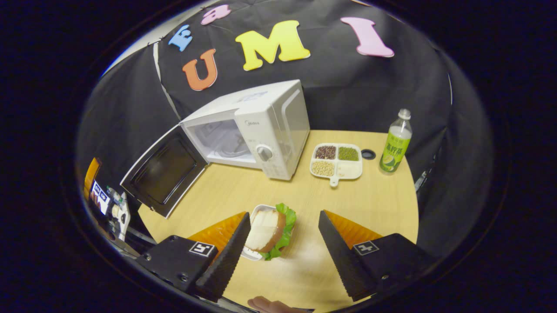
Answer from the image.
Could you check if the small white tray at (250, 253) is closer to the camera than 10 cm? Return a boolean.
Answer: False
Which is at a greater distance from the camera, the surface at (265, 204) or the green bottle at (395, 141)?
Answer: The surface at (265, 204), by depth.
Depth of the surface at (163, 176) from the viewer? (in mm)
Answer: Estimated at 392 mm.
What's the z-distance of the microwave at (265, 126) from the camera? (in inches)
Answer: Looks like 10.4 in.
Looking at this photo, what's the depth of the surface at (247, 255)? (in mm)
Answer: The surface at (247, 255) sits about 226 mm away.
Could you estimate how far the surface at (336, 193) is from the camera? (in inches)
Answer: 12.9 in or so.
